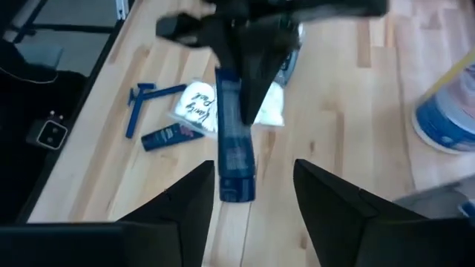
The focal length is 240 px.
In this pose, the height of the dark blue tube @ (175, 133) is 2.8 centimetres.
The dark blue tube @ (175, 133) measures 3.2 centimetres across.
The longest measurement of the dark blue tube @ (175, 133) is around 8.2 centimetres.
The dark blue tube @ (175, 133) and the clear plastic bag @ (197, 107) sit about 5.7 centimetres from each other.
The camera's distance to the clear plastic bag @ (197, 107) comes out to 41.6 centimetres.
